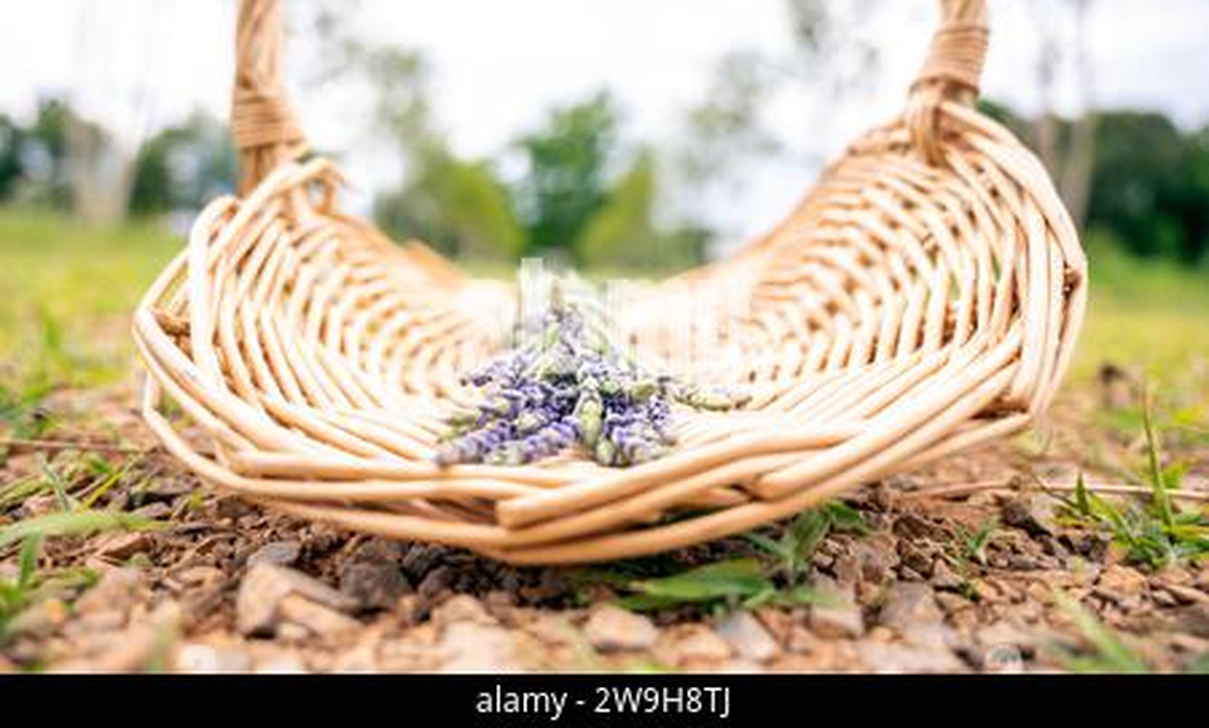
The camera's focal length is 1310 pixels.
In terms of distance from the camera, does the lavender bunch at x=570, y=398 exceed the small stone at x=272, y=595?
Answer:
Yep
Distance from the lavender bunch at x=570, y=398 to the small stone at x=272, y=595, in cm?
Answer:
Estimated: 15.7 cm.
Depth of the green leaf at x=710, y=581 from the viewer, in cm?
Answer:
The depth is 48.1 cm.
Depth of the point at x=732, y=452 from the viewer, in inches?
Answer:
Roughly 17.4 in from the viewpoint.
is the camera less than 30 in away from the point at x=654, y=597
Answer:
Yep
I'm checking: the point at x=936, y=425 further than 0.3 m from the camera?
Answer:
Yep
